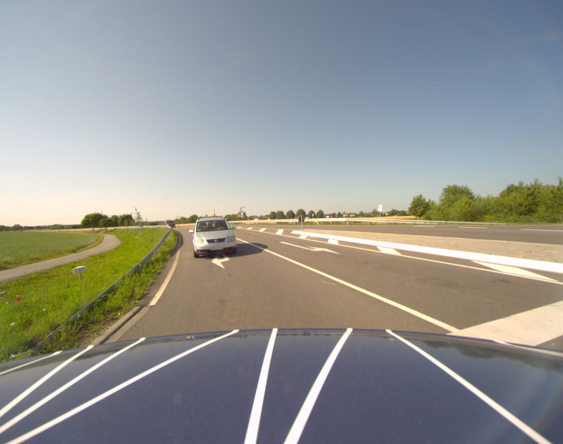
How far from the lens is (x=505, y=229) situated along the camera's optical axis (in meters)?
14.2

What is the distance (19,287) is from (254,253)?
29.8 feet

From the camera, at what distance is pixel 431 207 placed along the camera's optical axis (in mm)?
39952

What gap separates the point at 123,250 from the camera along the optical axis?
826 inches

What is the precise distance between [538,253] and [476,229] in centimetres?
948

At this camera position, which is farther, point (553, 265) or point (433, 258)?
point (433, 258)

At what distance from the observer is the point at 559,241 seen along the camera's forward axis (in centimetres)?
957

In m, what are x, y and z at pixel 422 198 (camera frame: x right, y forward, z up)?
(21.26, 34.10, 3.60)

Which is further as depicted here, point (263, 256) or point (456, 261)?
point (263, 256)

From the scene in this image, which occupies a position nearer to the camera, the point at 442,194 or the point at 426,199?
the point at 426,199

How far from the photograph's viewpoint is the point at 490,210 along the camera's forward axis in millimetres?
30493

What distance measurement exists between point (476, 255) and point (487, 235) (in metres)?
7.27

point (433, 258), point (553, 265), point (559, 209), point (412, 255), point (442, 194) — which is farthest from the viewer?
point (442, 194)

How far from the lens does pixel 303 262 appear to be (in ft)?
25.1

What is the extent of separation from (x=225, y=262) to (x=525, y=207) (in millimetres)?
37658

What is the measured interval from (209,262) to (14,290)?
704 cm

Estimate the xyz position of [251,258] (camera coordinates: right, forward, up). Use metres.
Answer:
(-1.21, 8.81, -1.46)

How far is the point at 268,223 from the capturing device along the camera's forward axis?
113ft

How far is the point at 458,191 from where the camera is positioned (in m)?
59.0

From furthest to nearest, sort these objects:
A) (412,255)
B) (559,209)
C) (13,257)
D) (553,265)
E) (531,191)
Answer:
(531,191) > (559,209) > (13,257) > (412,255) > (553,265)

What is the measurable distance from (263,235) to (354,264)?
11247 millimetres

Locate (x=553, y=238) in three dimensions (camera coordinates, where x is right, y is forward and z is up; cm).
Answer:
(1244, 1049, -74)

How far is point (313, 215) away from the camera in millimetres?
27071
